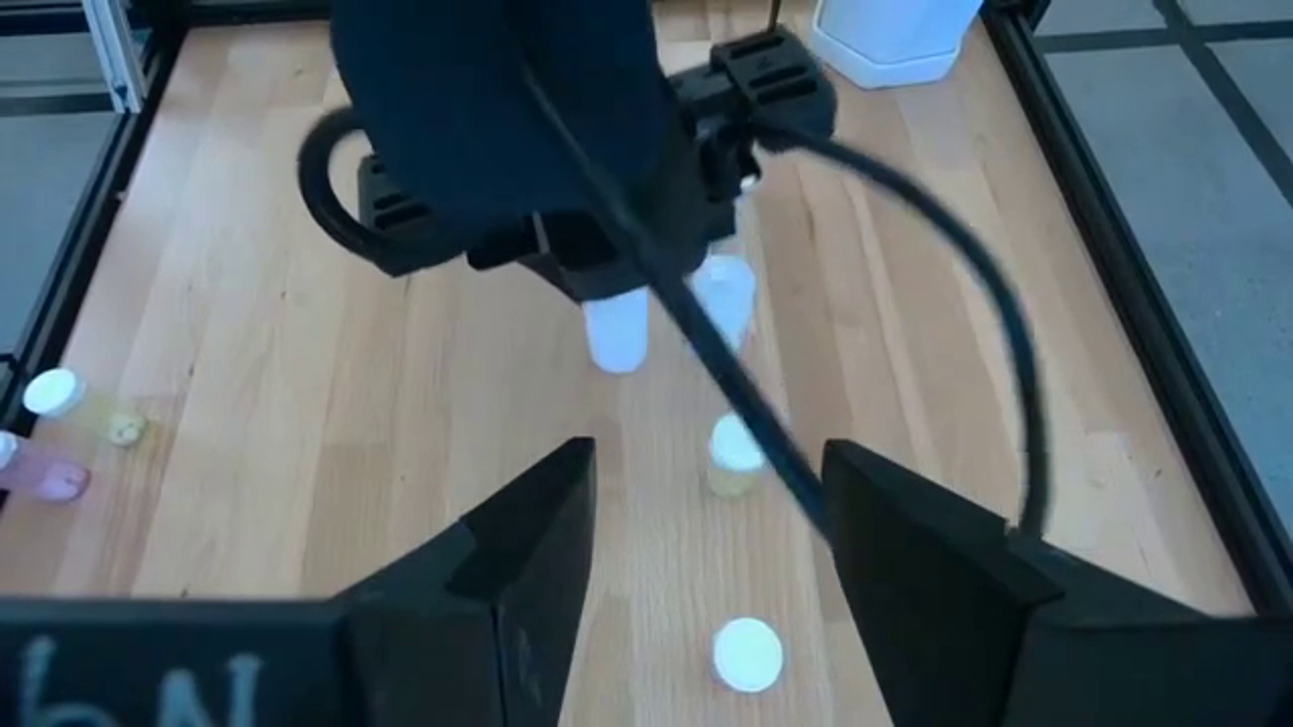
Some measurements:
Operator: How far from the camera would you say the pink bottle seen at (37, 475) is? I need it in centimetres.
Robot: 36.7 centimeters
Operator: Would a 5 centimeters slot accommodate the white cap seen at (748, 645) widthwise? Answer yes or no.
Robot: yes
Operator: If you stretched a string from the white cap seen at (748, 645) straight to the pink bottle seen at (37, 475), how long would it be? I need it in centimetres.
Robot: 40.4 centimeters
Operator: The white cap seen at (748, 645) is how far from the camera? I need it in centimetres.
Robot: 25.1 centimeters
